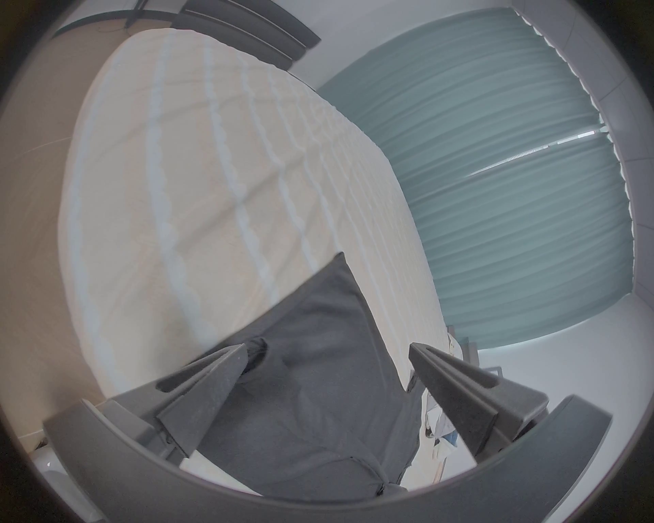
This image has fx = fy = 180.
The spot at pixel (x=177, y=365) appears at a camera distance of 94 mm.
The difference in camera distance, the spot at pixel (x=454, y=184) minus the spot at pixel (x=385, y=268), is 697 mm.
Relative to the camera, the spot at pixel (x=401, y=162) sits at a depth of 1345 mm.
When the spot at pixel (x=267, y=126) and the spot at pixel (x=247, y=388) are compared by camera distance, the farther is the spot at pixel (x=267, y=126).
